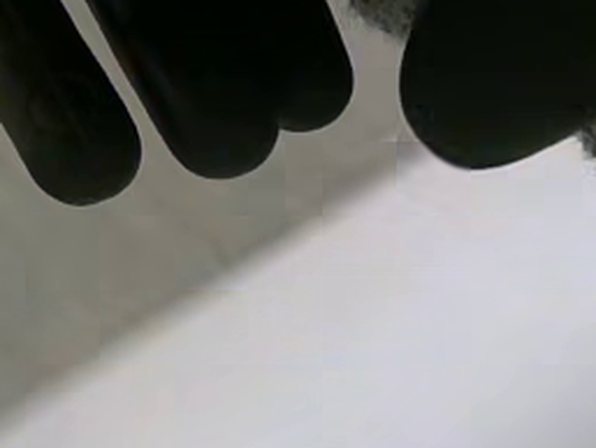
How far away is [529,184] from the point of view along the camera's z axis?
1.869ft

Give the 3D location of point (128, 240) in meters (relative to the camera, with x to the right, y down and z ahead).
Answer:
(-0.116, 0.011, 0.631)

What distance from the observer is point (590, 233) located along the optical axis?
1.557ft

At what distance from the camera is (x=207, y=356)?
55.3cm

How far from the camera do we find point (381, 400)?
0.420 metres

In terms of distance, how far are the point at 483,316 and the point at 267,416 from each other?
0.117m

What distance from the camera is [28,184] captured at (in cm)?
59.6

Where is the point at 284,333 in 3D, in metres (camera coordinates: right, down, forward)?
(-0.008, 0.063, 0.536)

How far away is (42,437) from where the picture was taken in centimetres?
55.4

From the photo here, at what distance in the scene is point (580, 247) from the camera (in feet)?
1.531

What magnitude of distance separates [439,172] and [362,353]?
245mm

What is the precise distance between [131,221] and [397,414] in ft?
0.950

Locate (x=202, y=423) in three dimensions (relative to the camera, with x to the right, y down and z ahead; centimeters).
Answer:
(-4.9, 10.3, 47.7)

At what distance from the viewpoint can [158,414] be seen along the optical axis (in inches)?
20.02

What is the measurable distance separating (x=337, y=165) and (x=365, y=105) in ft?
0.174

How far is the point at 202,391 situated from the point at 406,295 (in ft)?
0.410

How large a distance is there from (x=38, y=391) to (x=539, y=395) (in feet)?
1.201

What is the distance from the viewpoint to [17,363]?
606 mm
